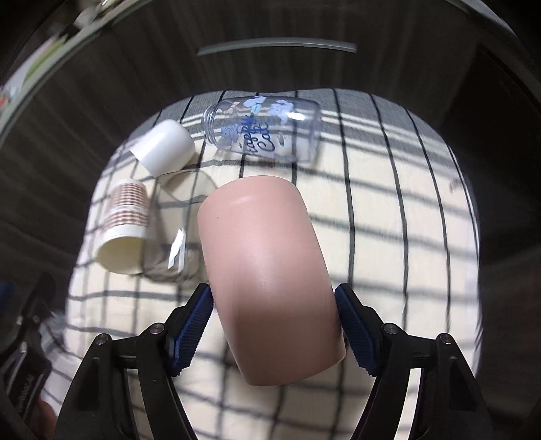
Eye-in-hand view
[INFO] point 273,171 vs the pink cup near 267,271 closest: pink cup near 267,271
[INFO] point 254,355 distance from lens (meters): 0.084
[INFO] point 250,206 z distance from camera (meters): 0.102
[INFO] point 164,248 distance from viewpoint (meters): 0.145
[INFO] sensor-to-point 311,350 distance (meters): 0.082
